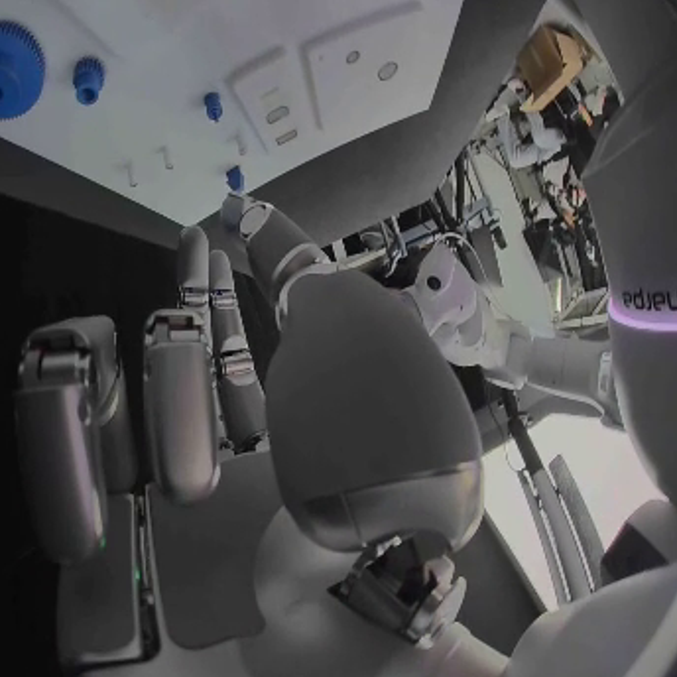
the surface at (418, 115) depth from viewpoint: 0.323 meters
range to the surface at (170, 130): 0.168 meters
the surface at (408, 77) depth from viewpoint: 0.230 meters
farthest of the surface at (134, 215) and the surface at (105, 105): the surface at (134, 215)
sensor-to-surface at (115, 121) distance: 0.124 meters
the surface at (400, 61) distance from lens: 0.203 meters
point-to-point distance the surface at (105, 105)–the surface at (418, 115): 0.380 meters
